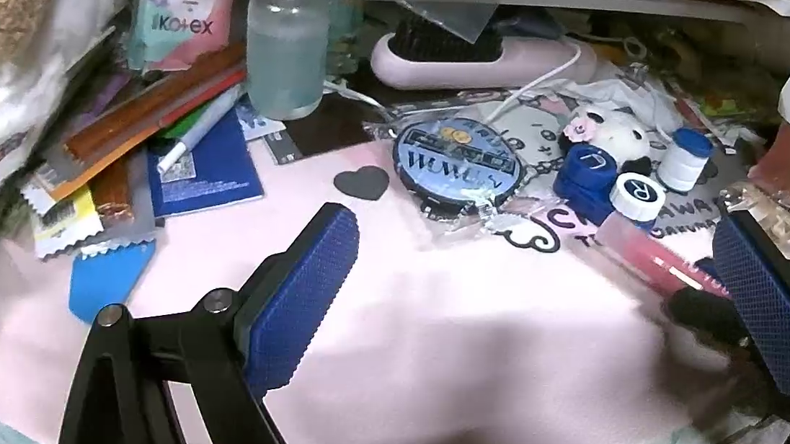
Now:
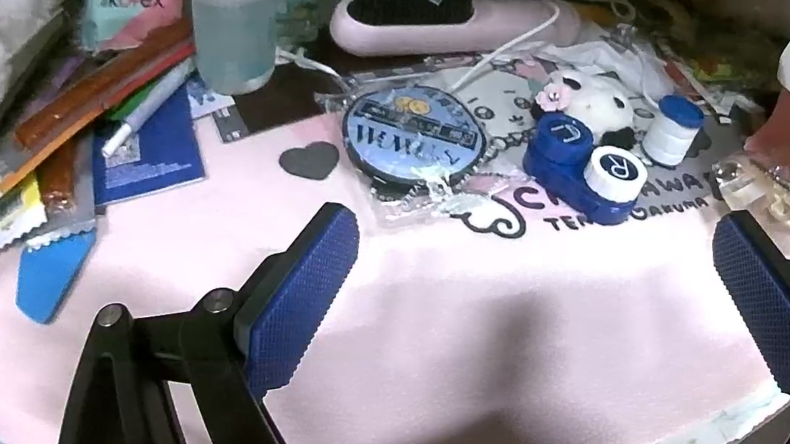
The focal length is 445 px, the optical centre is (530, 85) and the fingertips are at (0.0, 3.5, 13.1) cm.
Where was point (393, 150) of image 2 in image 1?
[443, 174]
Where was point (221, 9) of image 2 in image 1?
[278, 40]
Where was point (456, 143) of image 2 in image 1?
[498, 169]
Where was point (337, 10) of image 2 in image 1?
[378, 45]
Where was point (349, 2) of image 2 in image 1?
[390, 38]
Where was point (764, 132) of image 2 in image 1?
[766, 161]
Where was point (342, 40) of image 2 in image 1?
[382, 73]
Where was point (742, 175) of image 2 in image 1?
[747, 199]
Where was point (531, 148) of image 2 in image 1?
[561, 174]
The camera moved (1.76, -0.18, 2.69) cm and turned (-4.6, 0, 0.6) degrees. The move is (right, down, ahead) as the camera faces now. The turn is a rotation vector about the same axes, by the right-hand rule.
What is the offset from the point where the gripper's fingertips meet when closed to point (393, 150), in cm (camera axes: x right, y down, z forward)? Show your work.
Match in image 1: (443, 174)
Lens distortion: small
With the camera's turn undone = (443, 174) rotated by (4.6, 0, -0.6) degrees = (445, 138)
Parallax in x = 445 - 393 = 52 px
Pixels from centre = 445 - 530 = -85 px
Depth = (focal length * move right - pixels from centre * move ahead) / parallax = (445 * 1.76 - (-85) * 2.69) / 52 = (783.2 - (-228.65)) / 52 = 1011.85 / 52 = 19.5 cm
Right of the camera ~ -6.2 cm
Down from the camera ~ 2.9 cm
Offset = (right, down, depth) - fingertips = (-6.2, 2.9, 19.5) - (0.0, 3.5, 13.1) = (-6.2, -0.6, 6.4) cm
Between the fingers? no
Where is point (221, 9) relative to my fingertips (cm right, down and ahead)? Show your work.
Match in image 1: (278, 40)
Lens distortion: too large to triangulate
Depth ~ 17.2 cm
Right of the camera ~ -14.7 cm
Down from the camera ~ -3.7 cm
Offset = (right, down, depth) - fingertips = (-14.7, -3.7, 17.2) - (0.0, 3.5, 13.1) = (-14.7, -7.2, 4.1) cm
Between the fingers? no
